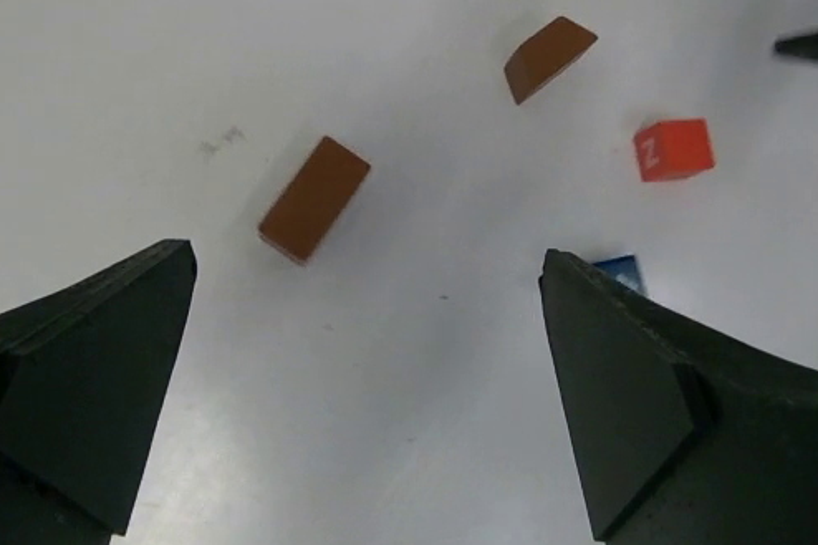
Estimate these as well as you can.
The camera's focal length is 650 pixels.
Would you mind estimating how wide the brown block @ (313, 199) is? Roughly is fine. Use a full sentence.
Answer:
The width across the brown block @ (313, 199) works out to 28 mm.
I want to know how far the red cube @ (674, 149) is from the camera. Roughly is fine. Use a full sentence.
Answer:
The distance from the camera to the red cube @ (674, 149) is 362 mm.
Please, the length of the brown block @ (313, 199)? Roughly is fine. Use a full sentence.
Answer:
A ruler laid along the brown block @ (313, 199) would read about 60 mm.
